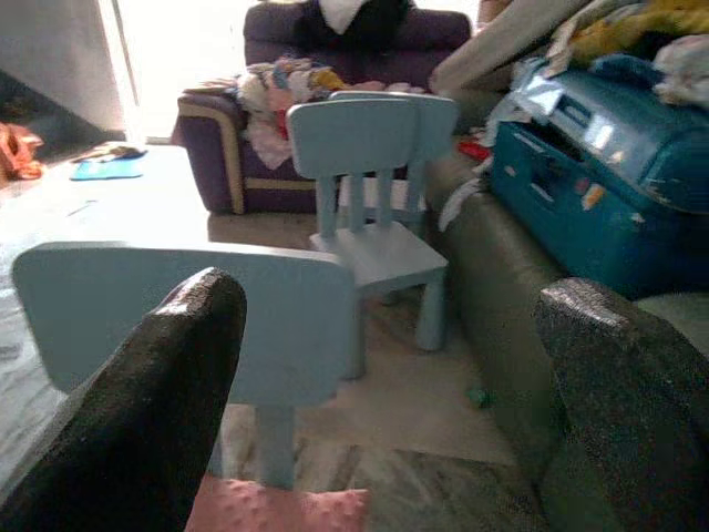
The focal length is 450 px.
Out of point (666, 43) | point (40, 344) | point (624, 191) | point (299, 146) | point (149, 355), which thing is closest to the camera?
point (149, 355)

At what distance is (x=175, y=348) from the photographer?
2.72 inches

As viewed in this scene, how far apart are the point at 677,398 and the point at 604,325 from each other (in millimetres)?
16

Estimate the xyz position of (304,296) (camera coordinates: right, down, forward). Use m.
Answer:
(-0.053, 0.040, 0.481)

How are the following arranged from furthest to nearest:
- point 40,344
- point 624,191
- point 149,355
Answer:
1. point 624,191
2. point 40,344
3. point 149,355

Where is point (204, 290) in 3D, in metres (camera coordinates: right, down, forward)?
(-0.028, 0.006, 0.085)

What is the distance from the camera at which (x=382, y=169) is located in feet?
4.115

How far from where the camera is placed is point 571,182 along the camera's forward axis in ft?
2.609

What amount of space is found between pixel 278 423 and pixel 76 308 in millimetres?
262

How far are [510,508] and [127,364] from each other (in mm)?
1021

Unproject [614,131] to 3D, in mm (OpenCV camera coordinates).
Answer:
(405, -197, 695)

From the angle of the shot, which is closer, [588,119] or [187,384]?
[187,384]

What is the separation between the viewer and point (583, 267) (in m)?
0.748

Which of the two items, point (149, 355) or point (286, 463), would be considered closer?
point (149, 355)

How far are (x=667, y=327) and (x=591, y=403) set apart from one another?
0.065 feet

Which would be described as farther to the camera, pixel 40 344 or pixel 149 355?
pixel 40 344

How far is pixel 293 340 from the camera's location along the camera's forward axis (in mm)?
498

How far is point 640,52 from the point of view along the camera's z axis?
845 mm

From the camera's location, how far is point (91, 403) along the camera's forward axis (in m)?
0.061

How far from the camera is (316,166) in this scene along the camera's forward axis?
115.7cm

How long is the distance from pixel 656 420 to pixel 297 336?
447 millimetres

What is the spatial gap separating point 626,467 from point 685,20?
0.961 meters

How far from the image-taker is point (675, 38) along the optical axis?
0.794 meters
